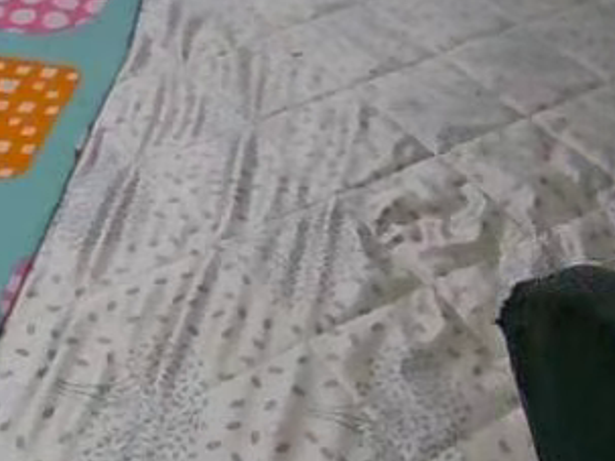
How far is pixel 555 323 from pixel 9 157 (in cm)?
54.3

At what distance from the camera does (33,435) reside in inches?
17.10

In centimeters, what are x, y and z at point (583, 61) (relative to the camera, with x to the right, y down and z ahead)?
(23.0, -14.3, 75.5)

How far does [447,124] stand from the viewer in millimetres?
670

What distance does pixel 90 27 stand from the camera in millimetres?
701

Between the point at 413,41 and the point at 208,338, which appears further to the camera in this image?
the point at 413,41

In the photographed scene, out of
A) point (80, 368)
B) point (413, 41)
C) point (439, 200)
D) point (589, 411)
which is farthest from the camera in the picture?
point (413, 41)

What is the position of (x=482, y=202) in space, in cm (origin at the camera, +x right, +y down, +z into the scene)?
(12.1, -1.9, 61.5)

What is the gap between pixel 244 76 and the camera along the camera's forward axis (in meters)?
0.681

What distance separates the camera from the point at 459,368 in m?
0.512

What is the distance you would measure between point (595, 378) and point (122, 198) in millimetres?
506

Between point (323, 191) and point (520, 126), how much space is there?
0.181m

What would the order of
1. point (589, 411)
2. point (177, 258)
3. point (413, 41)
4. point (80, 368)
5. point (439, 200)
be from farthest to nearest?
1. point (413, 41)
2. point (439, 200)
3. point (177, 258)
4. point (80, 368)
5. point (589, 411)

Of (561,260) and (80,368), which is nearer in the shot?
(80,368)

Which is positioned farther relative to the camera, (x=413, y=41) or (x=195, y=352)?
(x=413, y=41)

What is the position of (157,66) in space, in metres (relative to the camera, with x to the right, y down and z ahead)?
(-0.124, -0.135, 0.676)

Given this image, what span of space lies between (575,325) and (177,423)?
1.276 ft

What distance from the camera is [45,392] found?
0.454 metres

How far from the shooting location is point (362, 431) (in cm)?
47.1

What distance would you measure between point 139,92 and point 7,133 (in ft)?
0.365

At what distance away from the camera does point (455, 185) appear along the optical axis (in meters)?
0.623

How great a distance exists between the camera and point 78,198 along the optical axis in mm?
562

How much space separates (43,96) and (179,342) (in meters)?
0.257
